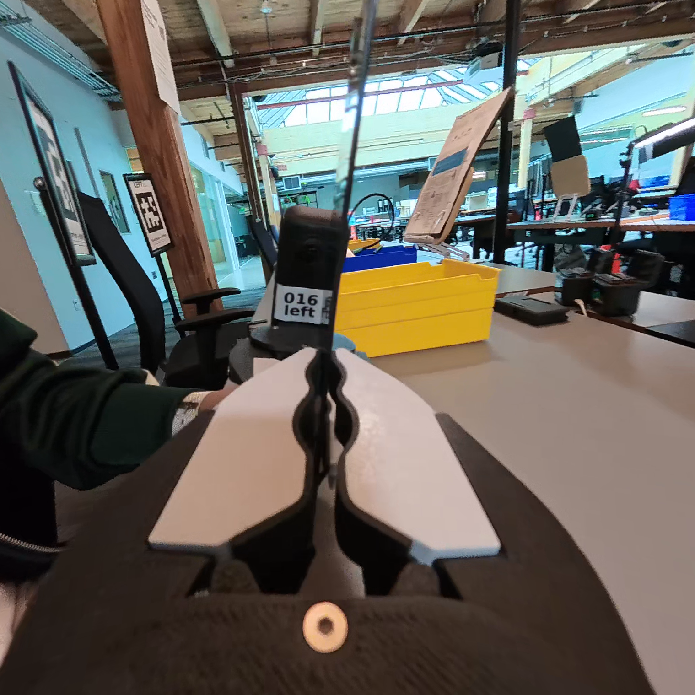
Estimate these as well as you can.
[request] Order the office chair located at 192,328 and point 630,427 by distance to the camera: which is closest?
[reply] point 630,427
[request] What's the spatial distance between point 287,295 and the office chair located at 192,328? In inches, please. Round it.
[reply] 34 inches
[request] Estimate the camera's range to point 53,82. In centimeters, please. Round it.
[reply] 413 centimeters
